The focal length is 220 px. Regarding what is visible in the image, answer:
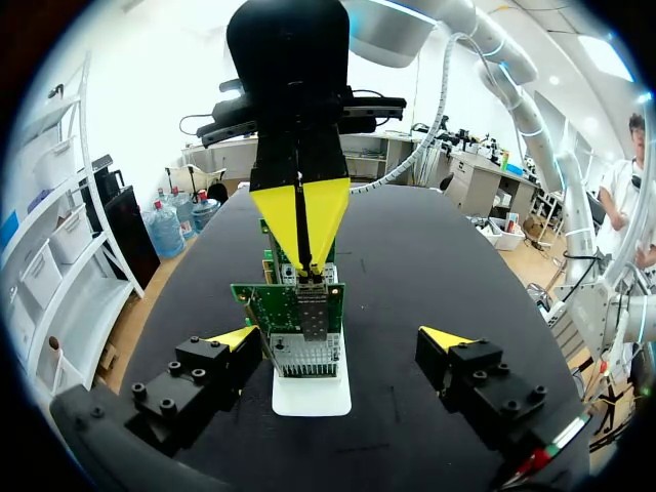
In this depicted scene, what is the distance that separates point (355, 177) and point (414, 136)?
1.02m

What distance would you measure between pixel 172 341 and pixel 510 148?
11.551 ft

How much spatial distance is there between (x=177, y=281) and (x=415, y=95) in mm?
3202

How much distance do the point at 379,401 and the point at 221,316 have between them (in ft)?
0.74

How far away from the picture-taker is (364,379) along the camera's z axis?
0.20 m

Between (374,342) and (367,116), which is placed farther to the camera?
(374,342)

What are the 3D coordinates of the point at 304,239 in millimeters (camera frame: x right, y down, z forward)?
(-16, -6, 105)

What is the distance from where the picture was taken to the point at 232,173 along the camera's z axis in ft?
9.41

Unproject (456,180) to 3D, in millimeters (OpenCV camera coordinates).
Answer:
(1139, -670, 1774)

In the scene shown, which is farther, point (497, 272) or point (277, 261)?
point (497, 272)

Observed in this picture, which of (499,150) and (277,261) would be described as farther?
(499,150)

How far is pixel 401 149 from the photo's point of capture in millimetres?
2534

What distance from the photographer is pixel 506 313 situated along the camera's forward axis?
27.3 centimetres

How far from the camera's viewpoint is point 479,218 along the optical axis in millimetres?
1781

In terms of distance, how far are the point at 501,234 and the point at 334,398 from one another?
6.961 ft

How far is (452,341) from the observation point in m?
0.08

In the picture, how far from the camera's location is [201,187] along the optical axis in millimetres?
1735

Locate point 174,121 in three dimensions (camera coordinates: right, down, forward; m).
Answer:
(-1.969, -1.557, 1.677)

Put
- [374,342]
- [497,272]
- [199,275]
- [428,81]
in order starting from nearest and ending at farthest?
[374,342]
[199,275]
[497,272]
[428,81]

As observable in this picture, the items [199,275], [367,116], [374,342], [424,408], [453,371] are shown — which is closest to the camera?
[453,371]

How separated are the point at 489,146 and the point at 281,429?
3290 millimetres

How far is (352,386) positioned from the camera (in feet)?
0.65

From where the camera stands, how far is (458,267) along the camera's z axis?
1.200 feet
